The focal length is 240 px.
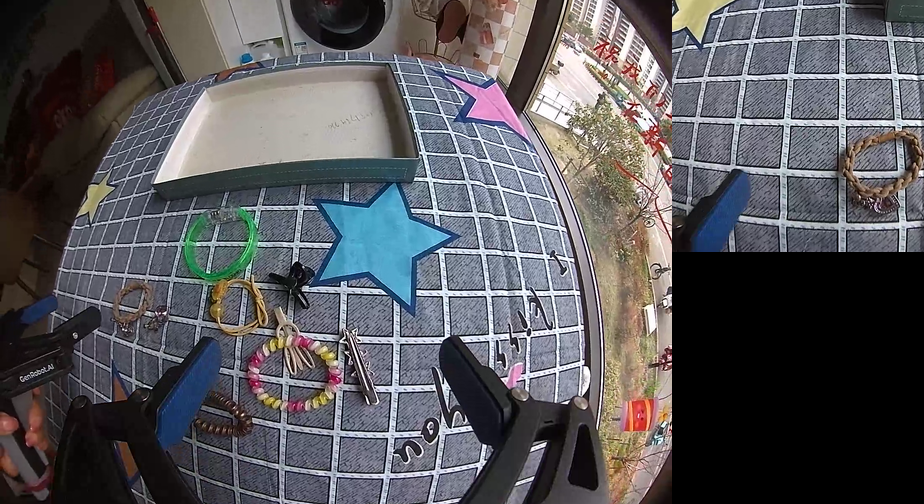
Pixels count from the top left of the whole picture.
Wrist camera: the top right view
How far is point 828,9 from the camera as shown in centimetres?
21.5

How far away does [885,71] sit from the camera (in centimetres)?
18.6

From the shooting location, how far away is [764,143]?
0.192m

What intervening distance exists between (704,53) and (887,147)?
0.642ft

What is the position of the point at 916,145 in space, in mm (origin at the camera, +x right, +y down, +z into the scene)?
(86, 15, 162)

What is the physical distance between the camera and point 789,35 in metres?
0.215

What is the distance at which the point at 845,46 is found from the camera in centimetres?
20.0

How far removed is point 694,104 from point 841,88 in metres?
0.137

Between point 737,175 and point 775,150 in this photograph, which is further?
point 775,150

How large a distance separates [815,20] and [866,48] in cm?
5.7

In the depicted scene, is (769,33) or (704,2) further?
(704,2)

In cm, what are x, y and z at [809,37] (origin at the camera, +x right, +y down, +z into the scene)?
(0.9, -8.1, 21.0)

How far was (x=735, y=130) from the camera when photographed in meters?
0.199

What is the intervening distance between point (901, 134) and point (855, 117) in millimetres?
38

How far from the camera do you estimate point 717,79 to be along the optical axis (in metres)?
0.217

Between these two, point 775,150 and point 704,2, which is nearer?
point 775,150

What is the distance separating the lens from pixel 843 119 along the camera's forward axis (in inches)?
7.24
